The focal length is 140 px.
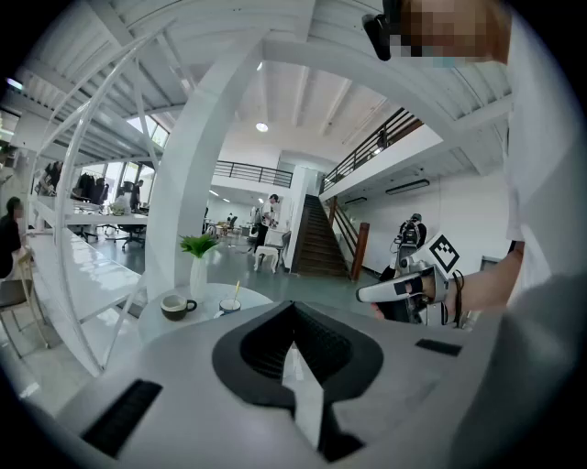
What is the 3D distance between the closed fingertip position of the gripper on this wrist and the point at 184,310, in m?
0.547

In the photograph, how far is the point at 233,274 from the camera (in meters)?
2.043

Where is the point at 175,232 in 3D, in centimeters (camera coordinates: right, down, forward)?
(-55.6, -1.0, 53.7)

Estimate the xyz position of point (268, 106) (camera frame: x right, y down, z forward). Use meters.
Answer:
(-0.997, -4.971, 4.208)

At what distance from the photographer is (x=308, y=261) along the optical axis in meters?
3.040

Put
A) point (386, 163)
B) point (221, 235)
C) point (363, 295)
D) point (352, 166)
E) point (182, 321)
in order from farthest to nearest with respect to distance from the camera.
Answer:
point (221, 235) > point (352, 166) > point (386, 163) > point (182, 321) > point (363, 295)

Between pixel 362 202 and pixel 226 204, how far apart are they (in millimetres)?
5482

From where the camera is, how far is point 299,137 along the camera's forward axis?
5406 millimetres

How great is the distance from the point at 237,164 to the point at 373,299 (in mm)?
6540

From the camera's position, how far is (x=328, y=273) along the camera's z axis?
2.909 meters

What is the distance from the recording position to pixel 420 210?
231.0cm

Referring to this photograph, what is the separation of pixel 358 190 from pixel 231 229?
15.663 feet

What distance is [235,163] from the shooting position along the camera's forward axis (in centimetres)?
527.7

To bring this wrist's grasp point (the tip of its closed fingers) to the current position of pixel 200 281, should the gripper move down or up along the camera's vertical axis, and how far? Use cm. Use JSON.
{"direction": "down", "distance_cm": 14.6}

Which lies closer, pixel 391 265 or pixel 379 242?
pixel 391 265

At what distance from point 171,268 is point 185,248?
8.45 inches

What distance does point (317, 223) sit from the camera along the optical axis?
4.210m

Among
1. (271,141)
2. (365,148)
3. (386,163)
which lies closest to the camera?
(386,163)

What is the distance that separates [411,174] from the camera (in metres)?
2.324

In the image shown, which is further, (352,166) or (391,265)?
(352,166)

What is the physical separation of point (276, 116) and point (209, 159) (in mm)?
6210

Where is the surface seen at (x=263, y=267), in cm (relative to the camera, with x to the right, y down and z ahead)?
(-59.8, 64.8, 266.4)

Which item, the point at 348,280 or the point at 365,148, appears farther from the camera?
the point at 365,148

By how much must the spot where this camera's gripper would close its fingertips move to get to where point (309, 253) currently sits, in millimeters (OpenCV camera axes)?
(356, 392, 3096)

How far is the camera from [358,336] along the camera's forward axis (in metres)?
0.053

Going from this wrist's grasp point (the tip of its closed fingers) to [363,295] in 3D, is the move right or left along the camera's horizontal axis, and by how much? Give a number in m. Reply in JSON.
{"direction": "right", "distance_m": 0.102}

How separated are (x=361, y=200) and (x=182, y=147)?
15.306ft
